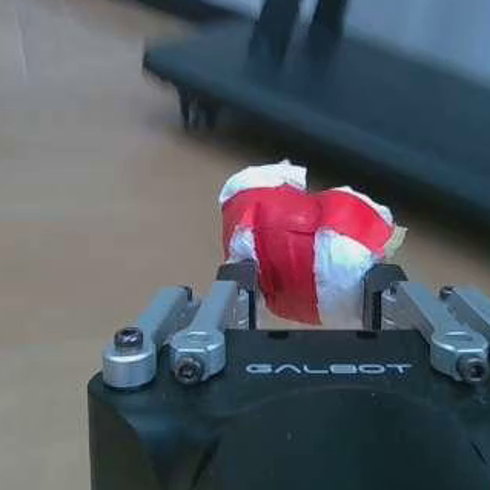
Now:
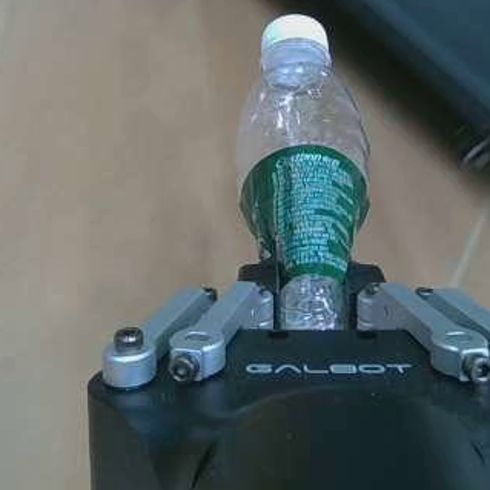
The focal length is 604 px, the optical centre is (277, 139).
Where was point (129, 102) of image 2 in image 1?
out of view
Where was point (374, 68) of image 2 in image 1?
out of view
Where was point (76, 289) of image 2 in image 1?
out of view
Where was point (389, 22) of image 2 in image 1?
out of view
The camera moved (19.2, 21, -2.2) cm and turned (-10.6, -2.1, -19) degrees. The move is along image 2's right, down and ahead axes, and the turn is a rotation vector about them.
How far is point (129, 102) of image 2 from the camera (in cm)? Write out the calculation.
Same point in image 1: out of view, so can't triangulate
Depth ≈ 37.4 cm
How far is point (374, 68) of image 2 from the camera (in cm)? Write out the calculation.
Same point in image 1: out of view, so can't triangulate
Depth ≈ 60.8 cm
